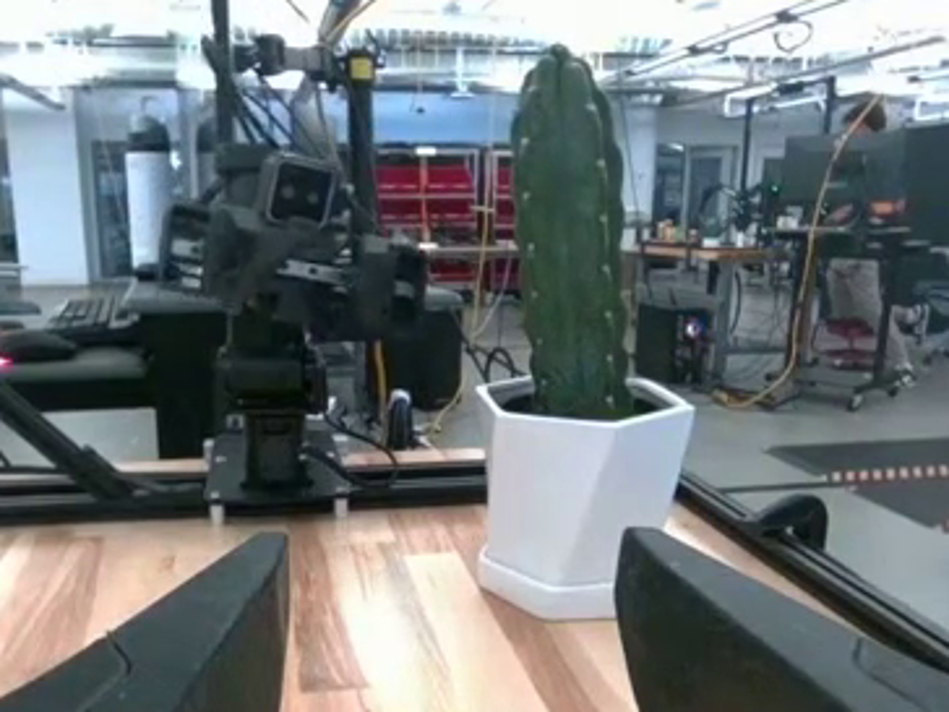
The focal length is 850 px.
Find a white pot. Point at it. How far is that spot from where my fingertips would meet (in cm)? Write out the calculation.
Where the fingertips would meet: at (464, 569), depth ≈ 10.9 cm
White pot: at (585, 473), depth ≈ 56.1 cm
Ahead = object depth − fingertip depth = 56.1 − 10.9 = 45.2 cm
Right of the fingertips ≈ 12.4 cm
Down from the fingertips ≈ 1.4 cm
Straight-line distance = √(ahead² + right² + down²) = √(45.2² + 12.4² + 1.4²) = 46.9 cm
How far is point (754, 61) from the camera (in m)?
4.712
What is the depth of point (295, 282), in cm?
61.8
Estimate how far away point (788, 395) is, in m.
4.521
